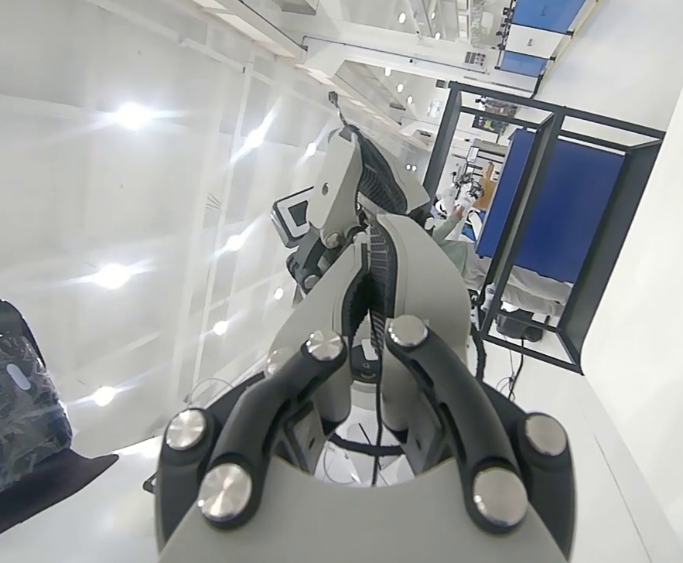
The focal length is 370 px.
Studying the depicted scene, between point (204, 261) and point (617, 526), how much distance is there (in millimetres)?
4310

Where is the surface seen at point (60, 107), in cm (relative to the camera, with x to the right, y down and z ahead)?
(-215.2, -132.8, 265.4)

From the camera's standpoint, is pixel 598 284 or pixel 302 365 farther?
pixel 598 284

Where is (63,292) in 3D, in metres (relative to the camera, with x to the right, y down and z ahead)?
(-2.419, 0.100, 3.223)

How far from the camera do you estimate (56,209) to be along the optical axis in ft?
9.60

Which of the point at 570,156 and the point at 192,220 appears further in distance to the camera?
the point at 192,220

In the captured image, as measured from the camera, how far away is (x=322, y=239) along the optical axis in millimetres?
185

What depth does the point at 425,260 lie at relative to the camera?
0.347ft

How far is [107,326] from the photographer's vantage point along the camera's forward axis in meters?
3.71

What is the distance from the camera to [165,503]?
6.8cm

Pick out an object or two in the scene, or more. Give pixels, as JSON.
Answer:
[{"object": "thin black strap", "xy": [380, 408]}]

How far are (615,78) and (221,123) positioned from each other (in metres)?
3.88

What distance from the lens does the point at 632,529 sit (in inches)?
51.53

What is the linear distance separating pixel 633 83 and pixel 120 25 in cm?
406.9

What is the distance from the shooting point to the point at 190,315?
4.68 metres

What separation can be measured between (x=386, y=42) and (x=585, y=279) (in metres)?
4.39

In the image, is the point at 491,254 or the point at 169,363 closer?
the point at 491,254

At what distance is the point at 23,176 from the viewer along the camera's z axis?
264.5cm
